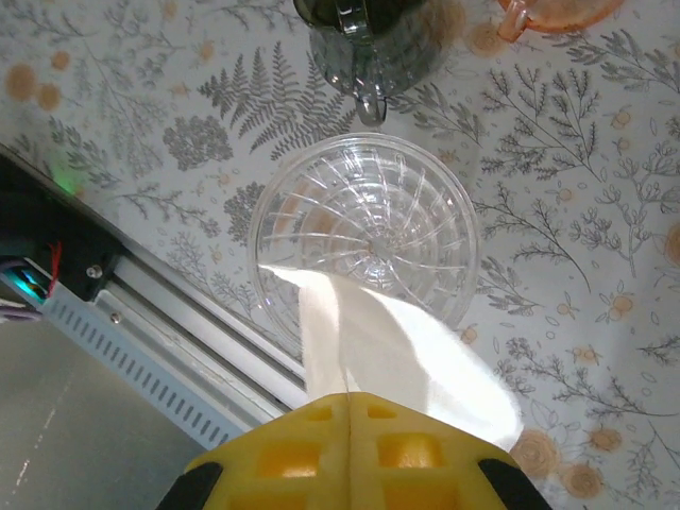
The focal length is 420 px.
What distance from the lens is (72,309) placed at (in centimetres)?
43.2

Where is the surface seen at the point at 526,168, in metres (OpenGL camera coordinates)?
(0.145, 0.068, -0.327)

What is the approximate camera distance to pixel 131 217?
412 millimetres

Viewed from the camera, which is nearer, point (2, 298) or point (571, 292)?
point (571, 292)

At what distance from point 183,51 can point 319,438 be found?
420 mm

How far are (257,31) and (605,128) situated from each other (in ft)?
0.996

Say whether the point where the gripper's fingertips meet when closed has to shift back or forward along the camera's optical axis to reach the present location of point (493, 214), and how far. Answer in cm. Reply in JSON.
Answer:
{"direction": "forward", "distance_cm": 24.1}

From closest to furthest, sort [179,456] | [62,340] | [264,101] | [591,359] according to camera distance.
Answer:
1. [591,359]
2. [264,101]
3. [179,456]
4. [62,340]

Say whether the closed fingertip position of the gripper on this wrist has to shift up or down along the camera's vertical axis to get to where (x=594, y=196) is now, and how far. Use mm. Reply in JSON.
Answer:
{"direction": "up", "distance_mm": 81}

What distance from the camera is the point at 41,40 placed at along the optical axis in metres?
0.429

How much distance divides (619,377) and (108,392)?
47.2 centimetres

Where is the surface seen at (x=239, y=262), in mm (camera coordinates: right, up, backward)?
(-96, -8, -386)

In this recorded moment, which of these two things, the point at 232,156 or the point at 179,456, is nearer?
the point at 232,156

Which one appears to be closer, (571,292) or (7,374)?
(571,292)

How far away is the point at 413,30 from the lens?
0.906 ft

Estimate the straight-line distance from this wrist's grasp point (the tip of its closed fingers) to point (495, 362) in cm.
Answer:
27.9

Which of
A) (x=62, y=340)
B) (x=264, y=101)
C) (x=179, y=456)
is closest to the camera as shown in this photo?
(x=264, y=101)

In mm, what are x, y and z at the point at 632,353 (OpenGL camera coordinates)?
(222, -76, -314)

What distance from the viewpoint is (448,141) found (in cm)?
34.0

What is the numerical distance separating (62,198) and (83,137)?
0.221 feet

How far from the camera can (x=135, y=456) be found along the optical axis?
42.1cm

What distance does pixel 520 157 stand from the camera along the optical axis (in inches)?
12.91

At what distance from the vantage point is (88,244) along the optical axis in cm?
40.9

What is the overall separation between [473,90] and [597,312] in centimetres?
20.1

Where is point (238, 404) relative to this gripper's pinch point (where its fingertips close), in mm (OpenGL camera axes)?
(-100, -106, -298)

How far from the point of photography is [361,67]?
10.72 inches

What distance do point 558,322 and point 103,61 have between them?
0.488 metres
